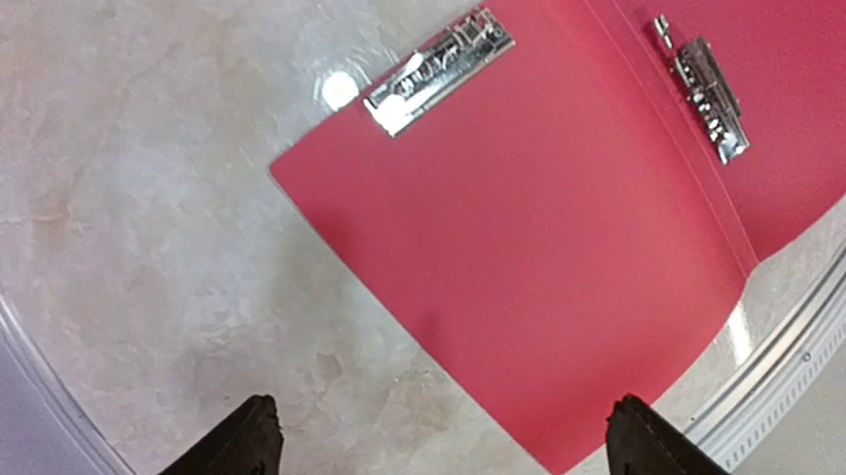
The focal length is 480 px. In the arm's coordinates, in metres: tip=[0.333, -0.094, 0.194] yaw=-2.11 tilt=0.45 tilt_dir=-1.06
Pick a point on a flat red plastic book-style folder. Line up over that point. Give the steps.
Flat red plastic book-style folder: at (558, 231)
Where the gripper would land: (368, 256)
Offset right in the image ≈ 0.122 m
Offset up in the image ≈ 0.011 m
Image right, in the arm's axes = (cos(yaw), sin(yaw)) = (cos(-2.11), sin(-2.11)) = (-0.513, -0.858)
Image up, in the arm's axes = (-sin(yaw), cos(yaw)) = (0.858, -0.513)
Move = offset right × image right + offset up × image up = 0.122 × (-0.513, -0.858) + 0.011 × (0.858, -0.513) = (-0.053, -0.110) m
Target = tip + move = (0.333, -0.094) + (-0.053, -0.110) = (0.280, -0.204) m
Length of the move = √((-0.053)² + (-0.110)²) = 0.122 m
Lined up before moving (within 0.02 m)? 0.122 ≥ 0.02, so no
